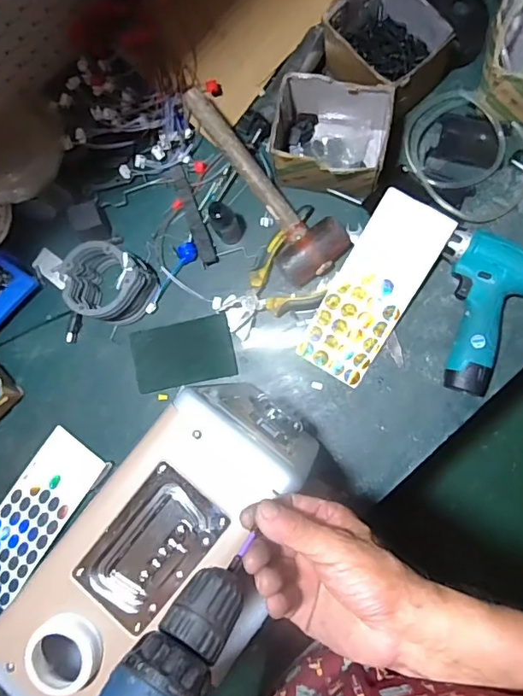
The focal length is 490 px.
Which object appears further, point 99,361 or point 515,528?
point 515,528

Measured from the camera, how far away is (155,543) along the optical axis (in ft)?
1.426

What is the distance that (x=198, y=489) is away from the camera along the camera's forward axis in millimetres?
423

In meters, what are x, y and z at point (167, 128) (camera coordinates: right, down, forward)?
(-0.129, -0.301, 0.687)

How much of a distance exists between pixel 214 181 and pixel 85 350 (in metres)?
0.313

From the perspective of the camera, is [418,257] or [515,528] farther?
[515,528]

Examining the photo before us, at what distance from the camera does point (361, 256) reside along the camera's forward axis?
2.160ft

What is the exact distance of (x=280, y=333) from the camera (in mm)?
688

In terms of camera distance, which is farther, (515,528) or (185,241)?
(515,528)

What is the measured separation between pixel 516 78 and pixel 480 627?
57.7 centimetres

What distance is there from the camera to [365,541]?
34.1cm

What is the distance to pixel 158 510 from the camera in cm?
44.2

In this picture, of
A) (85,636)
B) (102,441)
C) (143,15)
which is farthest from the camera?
(102,441)

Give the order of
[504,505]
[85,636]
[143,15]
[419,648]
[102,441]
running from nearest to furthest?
[419,648] → [85,636] → [143,15] → [102,441] → [504,505]

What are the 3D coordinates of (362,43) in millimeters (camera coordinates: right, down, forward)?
(136, -408, 670)

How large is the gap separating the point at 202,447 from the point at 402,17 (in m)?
0.619

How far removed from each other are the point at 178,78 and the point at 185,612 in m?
0.634

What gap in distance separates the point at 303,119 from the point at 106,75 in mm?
275

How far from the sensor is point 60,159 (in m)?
0.680

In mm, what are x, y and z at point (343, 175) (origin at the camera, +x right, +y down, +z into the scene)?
(103, -217, 625)

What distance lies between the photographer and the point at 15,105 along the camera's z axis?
2.279 feet

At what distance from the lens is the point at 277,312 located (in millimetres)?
682
